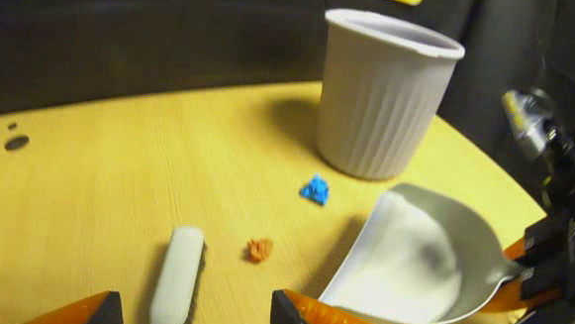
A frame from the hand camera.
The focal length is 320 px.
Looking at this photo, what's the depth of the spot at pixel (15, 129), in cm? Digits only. 43
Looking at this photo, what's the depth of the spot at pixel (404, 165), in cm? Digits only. 51
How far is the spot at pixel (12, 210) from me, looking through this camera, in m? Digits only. 0.30
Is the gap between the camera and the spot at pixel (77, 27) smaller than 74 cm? Yes.
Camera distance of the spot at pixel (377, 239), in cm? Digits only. 38
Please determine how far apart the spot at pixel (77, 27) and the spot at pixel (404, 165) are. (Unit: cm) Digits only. 60
